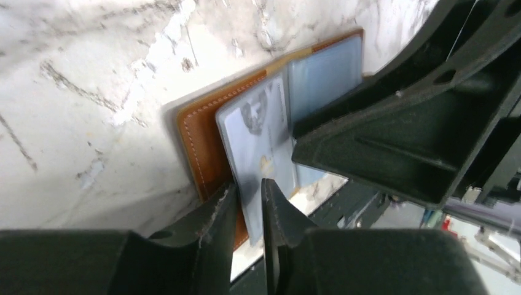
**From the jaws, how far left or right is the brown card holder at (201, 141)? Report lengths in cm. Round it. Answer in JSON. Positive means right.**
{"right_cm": -2}

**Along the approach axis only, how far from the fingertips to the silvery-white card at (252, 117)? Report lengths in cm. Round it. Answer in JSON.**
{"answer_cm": 2}

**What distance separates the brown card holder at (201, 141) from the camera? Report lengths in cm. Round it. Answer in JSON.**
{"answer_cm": 13}

